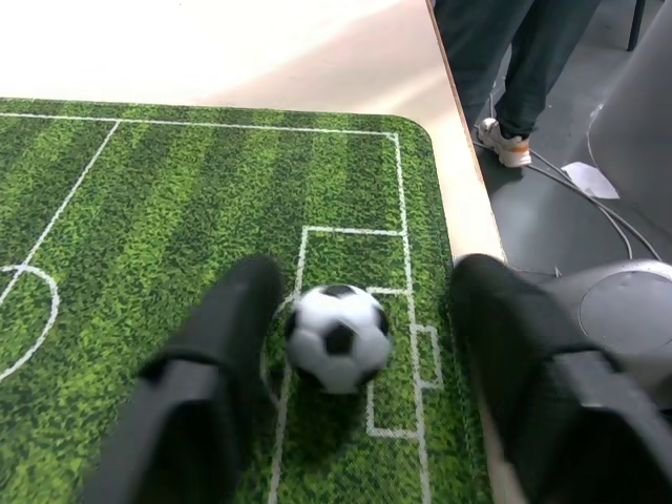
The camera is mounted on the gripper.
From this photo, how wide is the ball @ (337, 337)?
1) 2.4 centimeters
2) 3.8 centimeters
1) 2.4 centimeters

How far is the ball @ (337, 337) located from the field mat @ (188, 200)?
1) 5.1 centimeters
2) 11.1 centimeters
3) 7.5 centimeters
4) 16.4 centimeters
3) 7.5 centimeters

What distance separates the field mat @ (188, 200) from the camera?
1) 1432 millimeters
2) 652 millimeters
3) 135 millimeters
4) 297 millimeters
3) 135 millimeters

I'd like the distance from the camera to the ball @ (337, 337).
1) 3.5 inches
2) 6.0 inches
1) 3.5 inches

